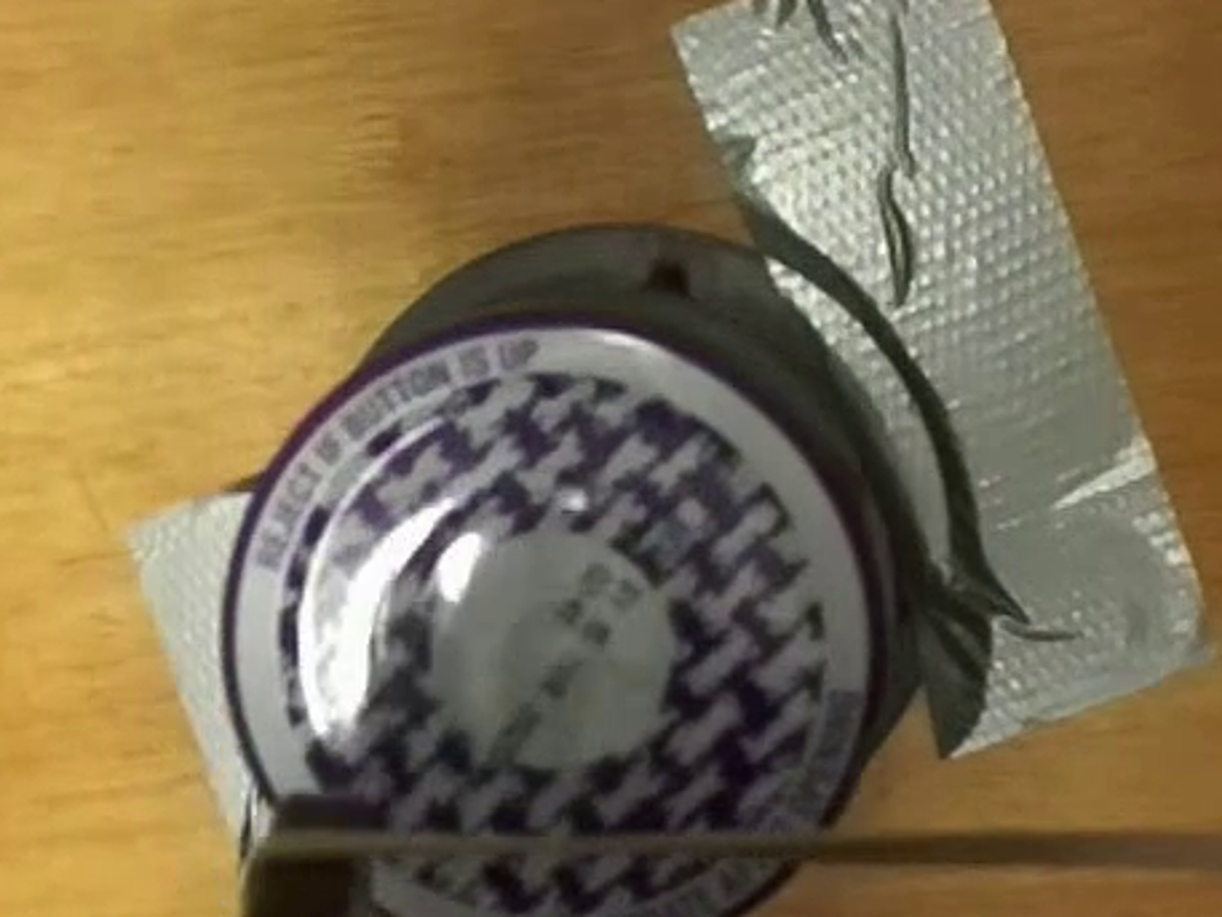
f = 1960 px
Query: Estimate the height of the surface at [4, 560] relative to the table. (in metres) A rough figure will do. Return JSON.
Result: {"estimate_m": 0.00}
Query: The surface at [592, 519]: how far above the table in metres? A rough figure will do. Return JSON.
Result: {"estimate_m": 0.13}
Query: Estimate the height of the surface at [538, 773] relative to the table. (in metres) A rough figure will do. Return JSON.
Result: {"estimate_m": 0.13}
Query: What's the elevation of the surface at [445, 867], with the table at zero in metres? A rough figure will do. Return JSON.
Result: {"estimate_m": 0.13}
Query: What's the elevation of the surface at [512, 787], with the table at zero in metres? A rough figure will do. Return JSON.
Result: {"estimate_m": 0.13}
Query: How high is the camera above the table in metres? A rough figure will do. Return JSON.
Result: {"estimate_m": 0.32}
